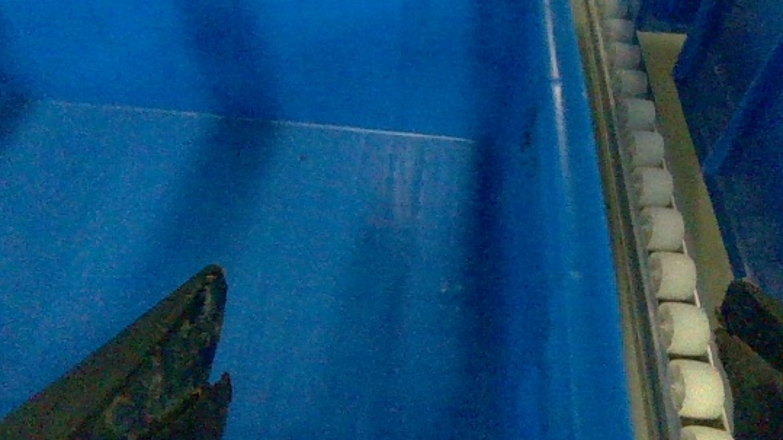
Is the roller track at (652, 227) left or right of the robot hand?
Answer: right
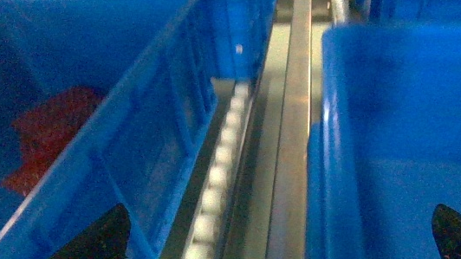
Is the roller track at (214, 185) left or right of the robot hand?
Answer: left
